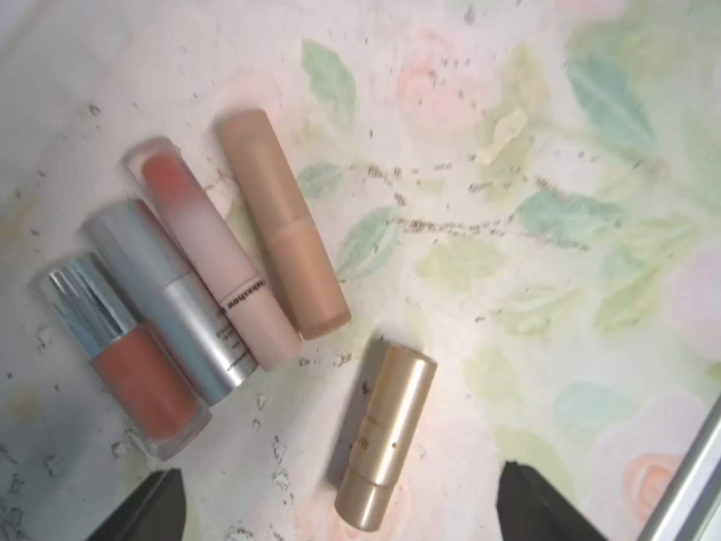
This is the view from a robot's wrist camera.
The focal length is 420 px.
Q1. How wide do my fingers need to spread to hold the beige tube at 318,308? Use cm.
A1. Around 2.0 cm across.

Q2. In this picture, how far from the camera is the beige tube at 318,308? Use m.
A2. The beige tube at 318,308 sits about 0.153 m away.

